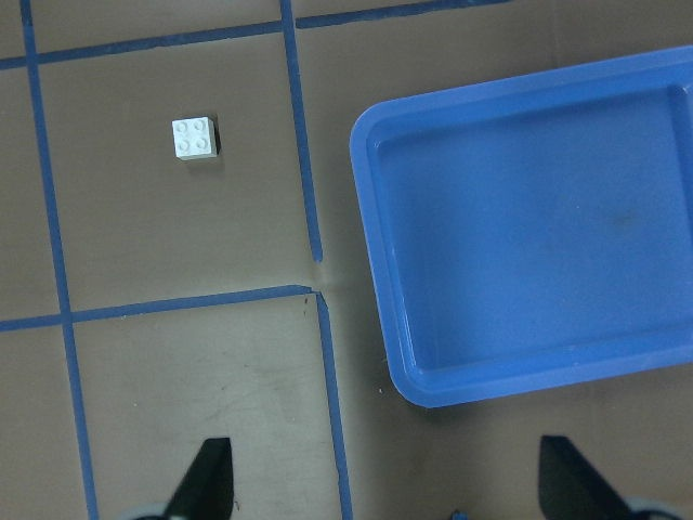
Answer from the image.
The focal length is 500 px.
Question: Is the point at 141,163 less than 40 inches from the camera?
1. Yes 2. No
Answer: 1

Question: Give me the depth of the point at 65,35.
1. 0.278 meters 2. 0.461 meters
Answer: 2

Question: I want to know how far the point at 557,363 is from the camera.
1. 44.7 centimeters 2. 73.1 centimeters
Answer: 1

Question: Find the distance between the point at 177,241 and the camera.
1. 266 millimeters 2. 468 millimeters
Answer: 2

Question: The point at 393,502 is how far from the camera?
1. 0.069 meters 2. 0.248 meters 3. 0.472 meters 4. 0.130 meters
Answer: 3

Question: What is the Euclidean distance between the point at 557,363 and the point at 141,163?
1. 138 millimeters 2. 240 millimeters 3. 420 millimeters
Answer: 3

